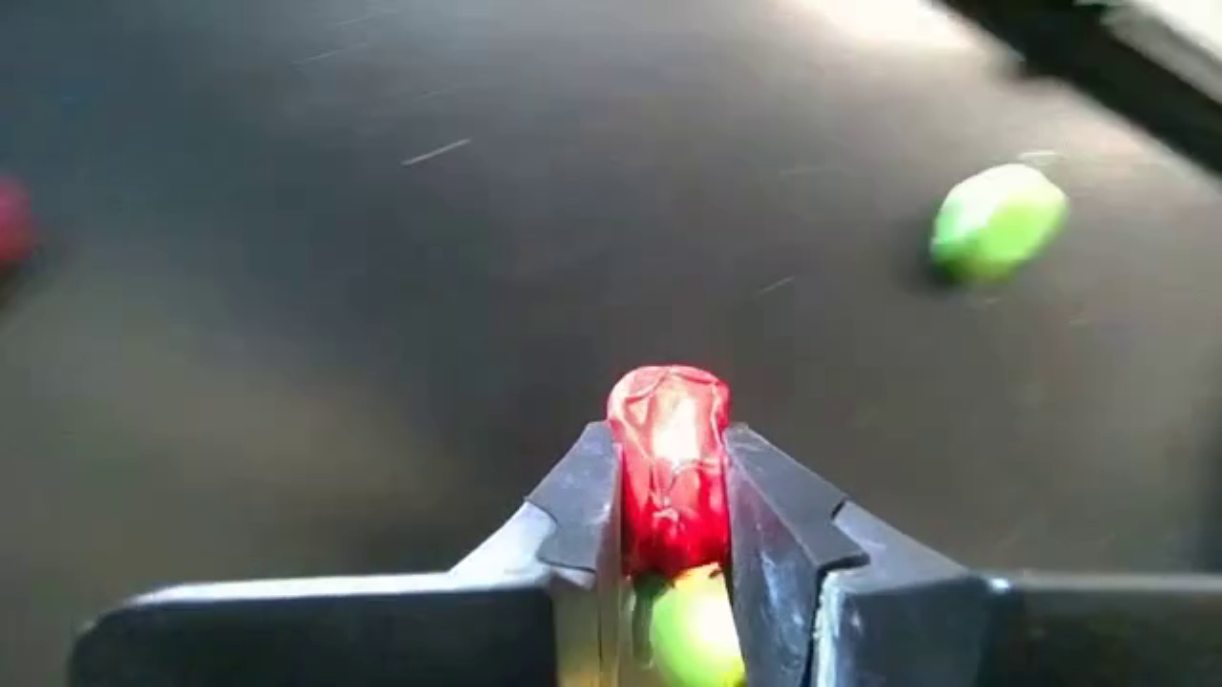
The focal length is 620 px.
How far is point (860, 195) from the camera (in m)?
0.22
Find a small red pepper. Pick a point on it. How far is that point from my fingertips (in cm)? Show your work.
Where the fingertips would meet: at (684, 449), depth ≈ 10.9 cm
Small red pepper: at (669, 401), depth ≈ 10.6 cm
Ahead = object depth - fingertip depth = 10.6 - 10.9 = -0.3 cm
Right of the fingertips ≈ -0.3 cm
Down from the fingertips ≈ -0.9 cm
Total distance = √(ahead² + right² + down²) = √((-0.3)² + (-0.3)² + (-0.9)²) = 1.0 cm
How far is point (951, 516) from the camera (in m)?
0.20
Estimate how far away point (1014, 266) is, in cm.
20.9
